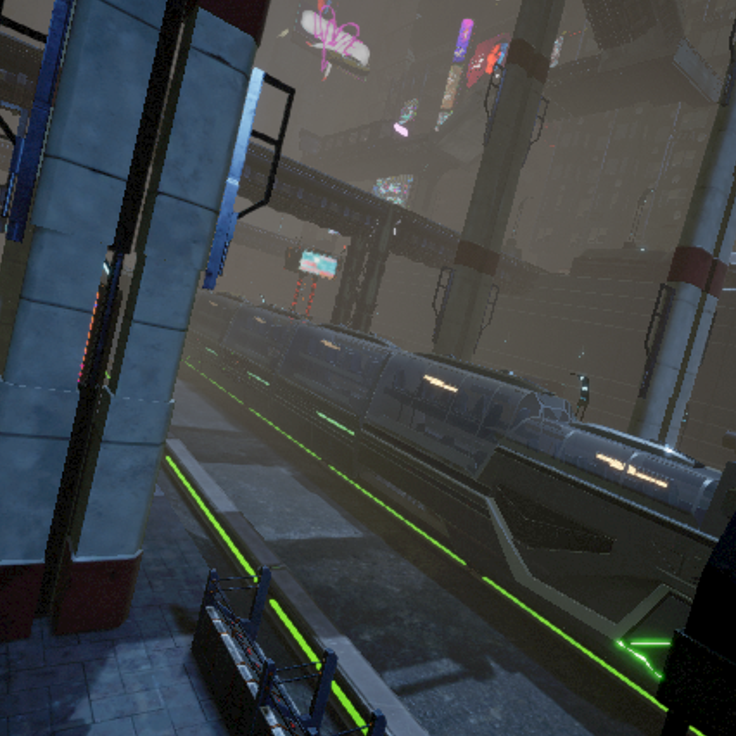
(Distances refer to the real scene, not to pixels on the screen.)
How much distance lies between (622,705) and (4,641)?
37.8 feet

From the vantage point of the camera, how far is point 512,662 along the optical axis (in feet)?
40.1

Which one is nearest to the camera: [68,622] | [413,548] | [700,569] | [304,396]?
[68,622]

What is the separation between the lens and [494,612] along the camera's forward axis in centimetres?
1446

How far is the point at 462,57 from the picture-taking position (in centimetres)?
7351

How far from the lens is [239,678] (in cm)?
744

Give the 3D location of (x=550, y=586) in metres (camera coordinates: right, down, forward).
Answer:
(4.40, 5.23, 12.71)

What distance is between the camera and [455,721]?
32.6 feet

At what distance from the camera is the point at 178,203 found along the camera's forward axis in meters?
8.23

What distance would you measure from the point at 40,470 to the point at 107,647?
2840 mm

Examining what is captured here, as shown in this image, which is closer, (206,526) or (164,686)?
(164,686)

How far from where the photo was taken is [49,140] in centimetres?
754

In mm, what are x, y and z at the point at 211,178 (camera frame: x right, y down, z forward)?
(-2198, -2732, 8373)

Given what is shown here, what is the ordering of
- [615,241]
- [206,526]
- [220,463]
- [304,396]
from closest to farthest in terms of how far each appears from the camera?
1. [206,526]
2. [220,463]
3. [304,396]
4. [615,241]

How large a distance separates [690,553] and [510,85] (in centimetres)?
2108

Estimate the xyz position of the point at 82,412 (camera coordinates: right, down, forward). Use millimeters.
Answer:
(-4078, 650, 8604)

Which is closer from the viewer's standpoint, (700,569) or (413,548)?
(700,569)

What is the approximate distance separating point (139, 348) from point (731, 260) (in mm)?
29782

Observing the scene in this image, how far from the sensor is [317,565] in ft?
49.6

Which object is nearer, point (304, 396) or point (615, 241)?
point (304, 396)

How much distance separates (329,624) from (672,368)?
40.3 ft

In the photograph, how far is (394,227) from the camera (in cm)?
3113

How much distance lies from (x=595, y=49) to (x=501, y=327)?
1184 inches
